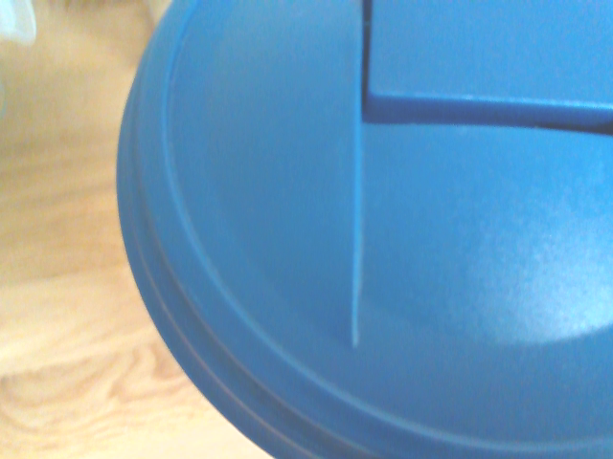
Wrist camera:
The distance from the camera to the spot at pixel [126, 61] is 38.9 cm.
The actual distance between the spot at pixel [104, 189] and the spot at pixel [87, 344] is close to 9.3 cm.
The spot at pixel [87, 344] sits 32.0 cm from the camera.
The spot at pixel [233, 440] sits 30.9 cm from the camera.
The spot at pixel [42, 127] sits 36.5 cm from the camera.
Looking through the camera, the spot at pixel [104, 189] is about 35.3 cm away.
